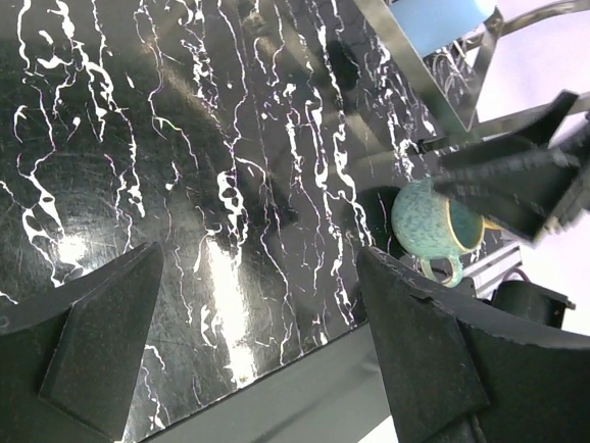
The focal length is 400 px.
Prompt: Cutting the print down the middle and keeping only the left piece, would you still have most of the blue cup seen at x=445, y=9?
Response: no

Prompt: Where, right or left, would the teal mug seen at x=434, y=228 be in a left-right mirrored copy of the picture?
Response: left

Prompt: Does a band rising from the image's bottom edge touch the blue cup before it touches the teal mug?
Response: no

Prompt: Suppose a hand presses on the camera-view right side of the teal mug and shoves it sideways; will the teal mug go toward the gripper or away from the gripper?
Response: toward the gripper

